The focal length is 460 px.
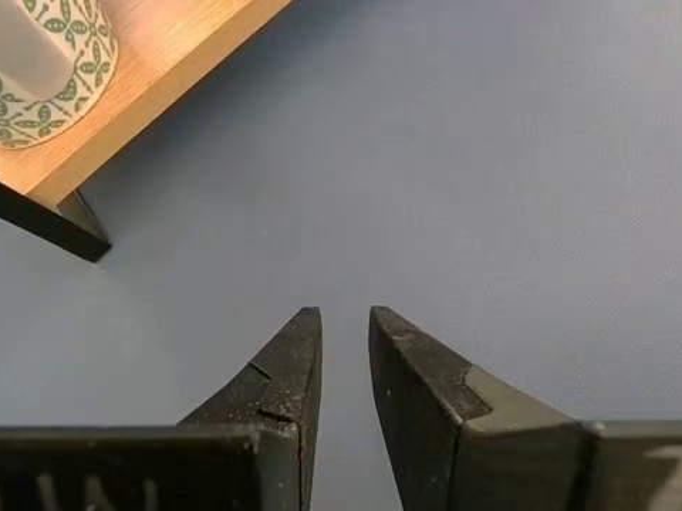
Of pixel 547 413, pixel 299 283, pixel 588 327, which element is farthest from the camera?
pixel 299 283

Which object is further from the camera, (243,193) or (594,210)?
(243,193)

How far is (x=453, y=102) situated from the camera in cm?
17.8

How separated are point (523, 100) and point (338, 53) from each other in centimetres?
8.2

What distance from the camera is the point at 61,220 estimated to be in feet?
0.587

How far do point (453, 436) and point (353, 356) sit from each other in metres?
0.086

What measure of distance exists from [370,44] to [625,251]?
0.130 meters

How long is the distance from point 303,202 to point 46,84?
0.325ft

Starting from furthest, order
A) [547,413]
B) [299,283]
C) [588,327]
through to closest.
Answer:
[299,283] > [588,327] > [547,413]

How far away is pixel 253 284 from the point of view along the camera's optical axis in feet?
0.551

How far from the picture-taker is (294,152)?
18.8 cm

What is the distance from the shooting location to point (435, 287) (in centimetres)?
15.1

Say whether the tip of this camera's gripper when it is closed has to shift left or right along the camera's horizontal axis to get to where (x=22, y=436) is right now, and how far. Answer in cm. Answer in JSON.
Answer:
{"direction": "left", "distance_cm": 2.7}

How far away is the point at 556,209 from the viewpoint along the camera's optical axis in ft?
0.498

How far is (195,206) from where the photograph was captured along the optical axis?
19.0 centimetres

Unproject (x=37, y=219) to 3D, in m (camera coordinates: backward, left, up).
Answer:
(-0.172, 0.118, 0.014)

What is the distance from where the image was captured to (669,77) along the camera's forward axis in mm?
160

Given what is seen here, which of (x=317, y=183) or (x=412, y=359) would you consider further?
(x=317, y=183)

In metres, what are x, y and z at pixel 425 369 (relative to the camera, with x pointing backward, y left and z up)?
(-0.076, -0.014, -0.018)

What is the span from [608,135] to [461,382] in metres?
0.126

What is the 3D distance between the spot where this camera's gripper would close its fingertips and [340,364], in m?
0.043

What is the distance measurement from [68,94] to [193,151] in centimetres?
5.4

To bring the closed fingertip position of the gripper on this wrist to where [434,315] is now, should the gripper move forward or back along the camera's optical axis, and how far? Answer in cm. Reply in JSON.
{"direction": "forward", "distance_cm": 3.8}

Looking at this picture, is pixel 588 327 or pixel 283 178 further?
pixel 283 178

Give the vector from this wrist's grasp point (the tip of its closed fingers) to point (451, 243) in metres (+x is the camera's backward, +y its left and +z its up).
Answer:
(-0.046, -0.033, 0.023)

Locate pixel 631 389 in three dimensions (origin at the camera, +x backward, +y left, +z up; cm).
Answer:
(-12.7, -7.7, -3.6)

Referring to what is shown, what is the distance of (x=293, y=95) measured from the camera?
0.201 meters
